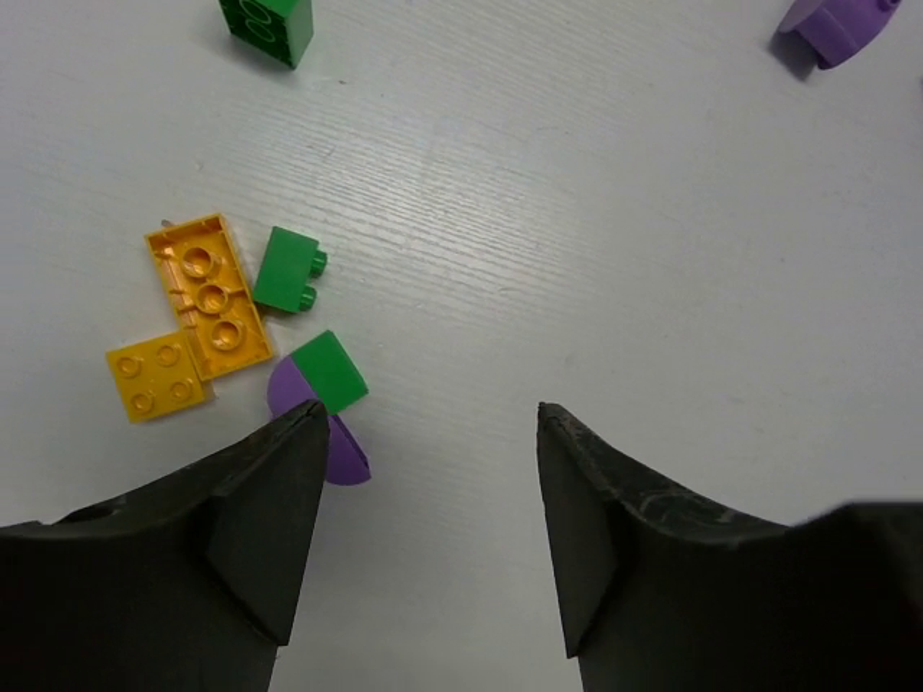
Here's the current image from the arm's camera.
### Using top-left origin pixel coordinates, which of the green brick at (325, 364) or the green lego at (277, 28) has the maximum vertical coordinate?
The green brick.

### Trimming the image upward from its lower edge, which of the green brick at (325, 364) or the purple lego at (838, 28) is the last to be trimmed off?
The purple lego.

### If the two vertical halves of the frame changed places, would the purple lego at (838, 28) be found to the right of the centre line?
No.

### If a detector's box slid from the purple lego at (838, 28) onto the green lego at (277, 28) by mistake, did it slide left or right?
Left.

